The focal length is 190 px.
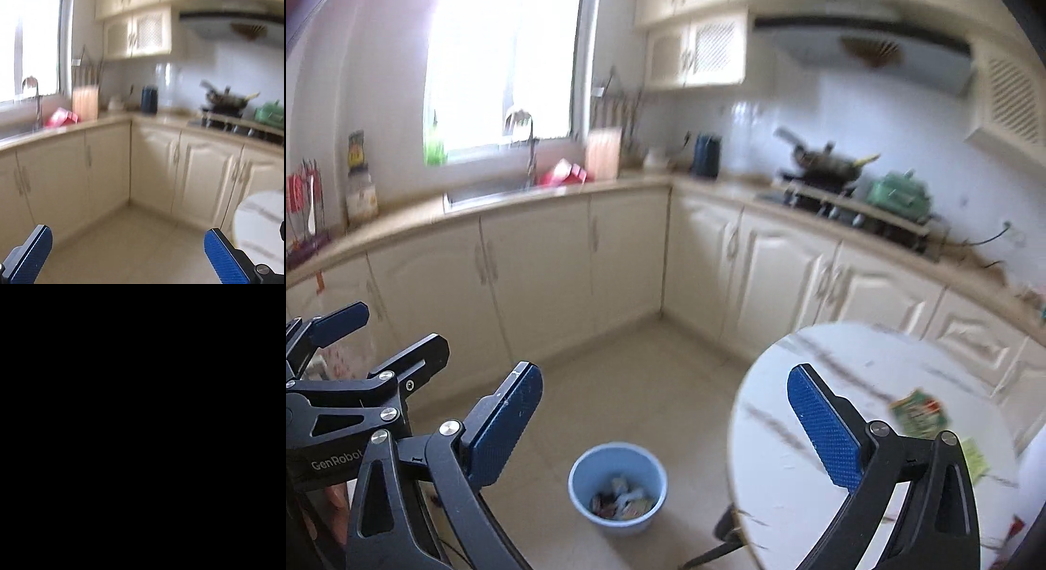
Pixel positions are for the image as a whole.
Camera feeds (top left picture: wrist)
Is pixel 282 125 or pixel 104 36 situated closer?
pixel 282 125

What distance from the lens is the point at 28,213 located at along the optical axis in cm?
90.5

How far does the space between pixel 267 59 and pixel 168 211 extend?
4.857 ft

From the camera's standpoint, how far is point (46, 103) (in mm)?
1427

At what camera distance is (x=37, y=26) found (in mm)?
1333

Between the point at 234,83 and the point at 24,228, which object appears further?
the point at 234,83

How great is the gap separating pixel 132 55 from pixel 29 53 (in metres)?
0.888

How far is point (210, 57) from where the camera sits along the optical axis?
1538mm

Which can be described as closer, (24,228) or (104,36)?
(24,228)

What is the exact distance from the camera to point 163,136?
1352mm

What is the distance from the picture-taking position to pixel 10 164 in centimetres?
80.5

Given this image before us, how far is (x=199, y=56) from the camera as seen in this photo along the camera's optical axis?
1587mm

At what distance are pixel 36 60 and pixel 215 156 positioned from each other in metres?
1.557

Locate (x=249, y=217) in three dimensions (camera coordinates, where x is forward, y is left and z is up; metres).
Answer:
(0.490, -0.322, -0.205)

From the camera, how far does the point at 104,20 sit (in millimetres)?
1672

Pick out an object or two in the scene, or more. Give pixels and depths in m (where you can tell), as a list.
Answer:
- wok (227,103): 1.183 m
- sink (17,135)
- green kettle (273,115): 0.967 m

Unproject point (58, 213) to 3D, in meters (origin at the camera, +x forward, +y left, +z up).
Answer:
(1.075, 0.508, -0.427)

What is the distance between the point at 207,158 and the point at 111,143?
65.0 cm
